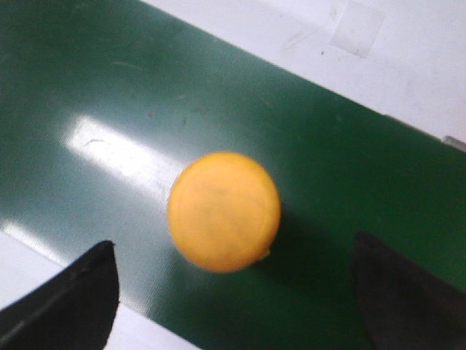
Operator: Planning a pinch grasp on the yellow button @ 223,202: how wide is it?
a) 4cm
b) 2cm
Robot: a) 4cm
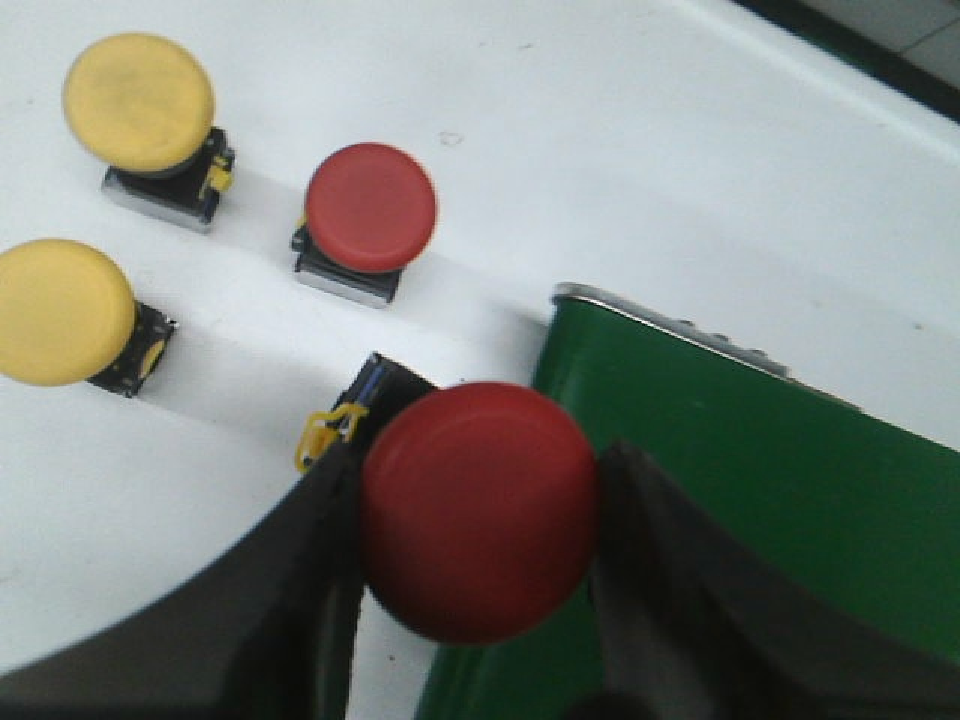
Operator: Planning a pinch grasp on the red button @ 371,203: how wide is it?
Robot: 4cm
